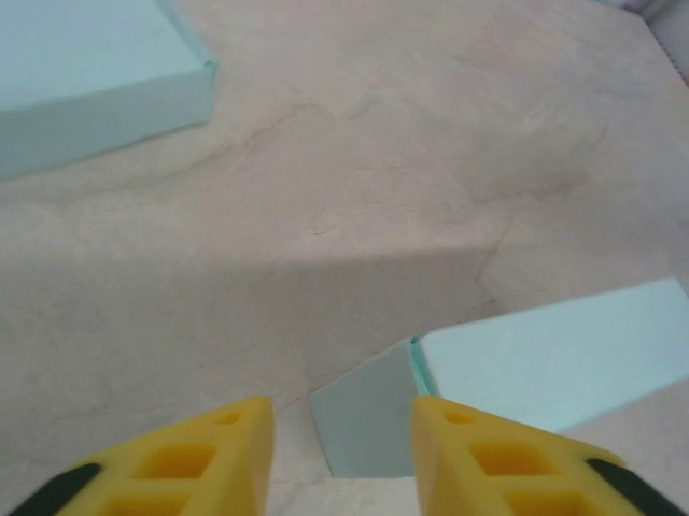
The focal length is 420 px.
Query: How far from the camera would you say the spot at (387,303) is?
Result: 25.3 cm
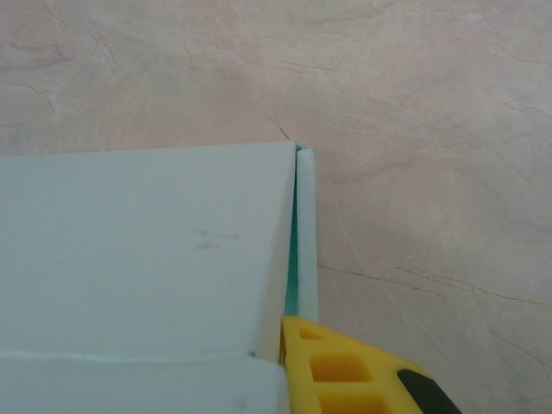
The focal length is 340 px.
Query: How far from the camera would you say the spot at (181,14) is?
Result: 26.8 cm
